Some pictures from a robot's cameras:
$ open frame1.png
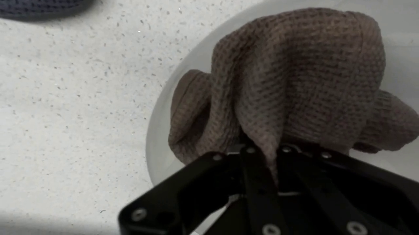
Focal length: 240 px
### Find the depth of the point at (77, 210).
Approximately 30.7 cm.

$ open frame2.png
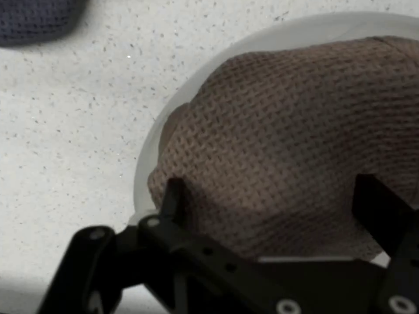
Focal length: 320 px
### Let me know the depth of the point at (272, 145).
Approximately 13.8 cm.

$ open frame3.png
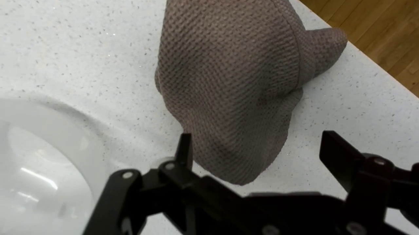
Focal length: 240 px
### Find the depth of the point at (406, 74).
Approximately 116.2 cm.

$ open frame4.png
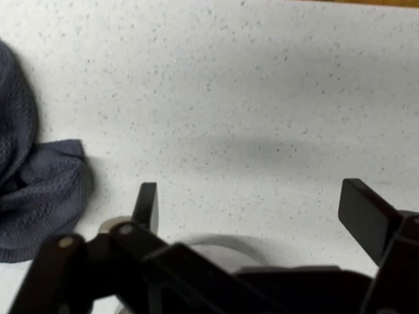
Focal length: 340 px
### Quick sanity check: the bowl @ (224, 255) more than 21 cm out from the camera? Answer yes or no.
Yes.

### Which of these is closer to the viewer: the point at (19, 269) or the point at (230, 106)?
The point at (230, 106).

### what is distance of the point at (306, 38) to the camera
Approximately 28.8 cm.

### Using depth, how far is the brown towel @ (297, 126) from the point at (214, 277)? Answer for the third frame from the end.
Approximately 7.9 cm.

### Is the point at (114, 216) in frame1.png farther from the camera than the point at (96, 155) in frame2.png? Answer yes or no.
Yes.

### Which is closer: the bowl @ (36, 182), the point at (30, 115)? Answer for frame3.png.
The point at (30, 115).

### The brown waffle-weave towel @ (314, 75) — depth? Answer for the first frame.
Approximately 12.3 cm.

